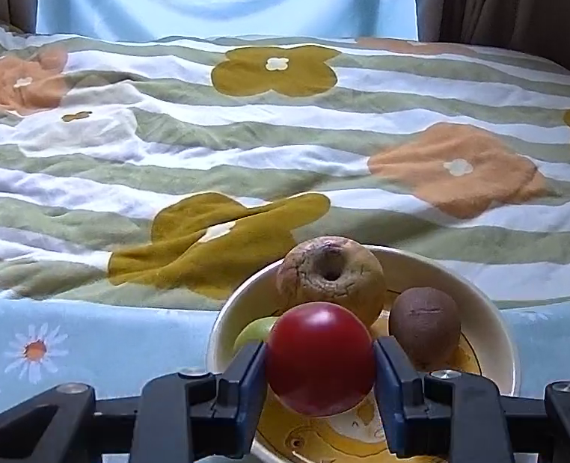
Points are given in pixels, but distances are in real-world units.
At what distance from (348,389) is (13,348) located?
0.34 meters

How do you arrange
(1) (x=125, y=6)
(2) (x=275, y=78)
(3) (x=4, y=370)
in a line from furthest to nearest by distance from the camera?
(1) (x=125, y=6)
(2) (x=275, y=78)
(3) (x=4, y=370)

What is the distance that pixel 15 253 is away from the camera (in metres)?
0.74

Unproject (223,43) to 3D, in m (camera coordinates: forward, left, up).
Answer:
(1.259, 0.149, 0.442)

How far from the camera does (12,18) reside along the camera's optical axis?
1.45 meters

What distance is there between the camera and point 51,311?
41.4cm

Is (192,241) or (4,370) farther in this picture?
(192,241)

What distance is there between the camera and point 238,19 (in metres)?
1.53

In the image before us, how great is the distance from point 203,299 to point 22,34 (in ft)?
3.77

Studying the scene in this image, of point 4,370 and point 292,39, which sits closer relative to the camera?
point 4,370

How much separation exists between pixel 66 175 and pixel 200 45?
518 mm

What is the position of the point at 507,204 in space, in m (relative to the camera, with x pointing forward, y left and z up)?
(0.803, -0.338, 0.041)

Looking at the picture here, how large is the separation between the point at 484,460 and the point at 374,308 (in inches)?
11.15

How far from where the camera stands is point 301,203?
2.550 ft

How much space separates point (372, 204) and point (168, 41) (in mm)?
779

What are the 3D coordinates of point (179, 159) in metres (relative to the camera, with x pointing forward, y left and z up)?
(0.922, 0.178, 0.120)

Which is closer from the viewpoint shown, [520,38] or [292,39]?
[292,39]

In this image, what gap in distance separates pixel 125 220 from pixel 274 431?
544 mm

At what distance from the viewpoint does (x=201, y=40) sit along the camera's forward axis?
4.190 ft

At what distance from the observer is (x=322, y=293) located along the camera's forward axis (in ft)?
1.14

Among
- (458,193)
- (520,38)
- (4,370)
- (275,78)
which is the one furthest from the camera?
(520,38)

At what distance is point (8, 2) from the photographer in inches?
55.67

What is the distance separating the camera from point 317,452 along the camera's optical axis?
12.50 inches
